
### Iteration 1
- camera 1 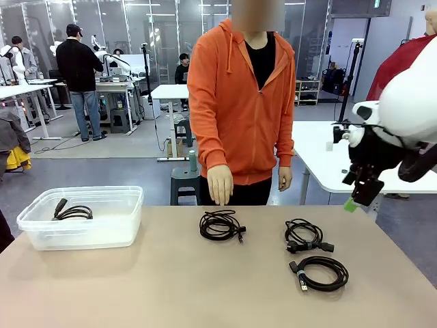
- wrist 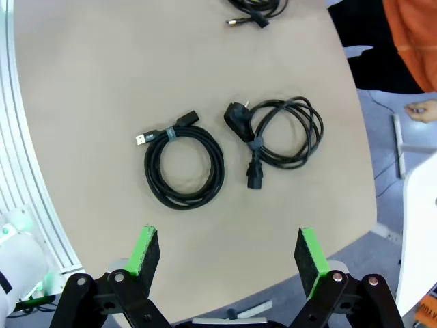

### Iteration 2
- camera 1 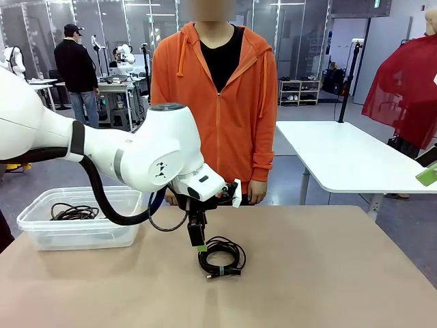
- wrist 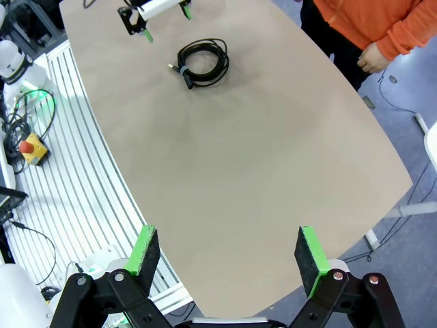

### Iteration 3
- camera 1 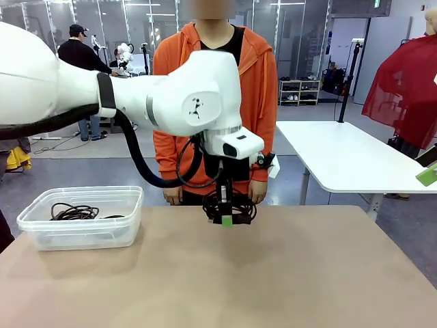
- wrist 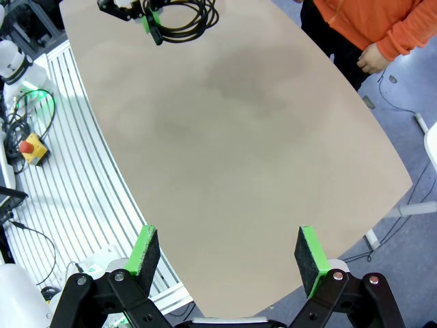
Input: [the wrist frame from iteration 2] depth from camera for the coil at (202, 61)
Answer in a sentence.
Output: In camera coordinates, the coil at (202, 61) has a depth of 573 mm.
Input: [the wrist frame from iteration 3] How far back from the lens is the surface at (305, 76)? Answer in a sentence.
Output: The surface at (305, 76) has a depth from the camera of 564 mm.
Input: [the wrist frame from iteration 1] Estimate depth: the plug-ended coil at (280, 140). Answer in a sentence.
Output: The plug-ended coil at (280, 140) has a depth from the camera of 408 mm.
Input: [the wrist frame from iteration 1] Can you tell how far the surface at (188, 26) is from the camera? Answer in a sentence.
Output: The surface at (188, 26) sits 353 mm from the camera.
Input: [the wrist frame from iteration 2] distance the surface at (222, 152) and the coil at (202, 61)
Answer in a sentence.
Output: Between the surface at (222, 152) and the coil at (202, 61), the distance is 240 mm.
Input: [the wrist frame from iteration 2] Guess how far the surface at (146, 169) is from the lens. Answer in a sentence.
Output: The surface at (146, 169) sits 518 mm from the camera.
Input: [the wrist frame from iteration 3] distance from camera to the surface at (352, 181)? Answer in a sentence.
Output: In camera coordinates, the surface at (352, 181) has a depth of 508 mm.
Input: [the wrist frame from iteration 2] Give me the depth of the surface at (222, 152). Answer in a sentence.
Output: The picture puts the surface at (222, 152) at a depth of 524 mm.
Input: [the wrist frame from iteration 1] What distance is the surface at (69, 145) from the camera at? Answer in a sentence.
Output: The scene depth at the surface at (69, 145) is 338 mm.
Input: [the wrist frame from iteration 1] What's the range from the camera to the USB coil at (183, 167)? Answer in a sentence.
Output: From where the picture was taken, the USB coil at (183, 167) is about 381 mm away.
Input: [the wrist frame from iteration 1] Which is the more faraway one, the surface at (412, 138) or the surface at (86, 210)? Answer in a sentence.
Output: Depth comparison of the surface at (412, 138) and the surface at (86, 210): the farther is the surface at (412, 138).
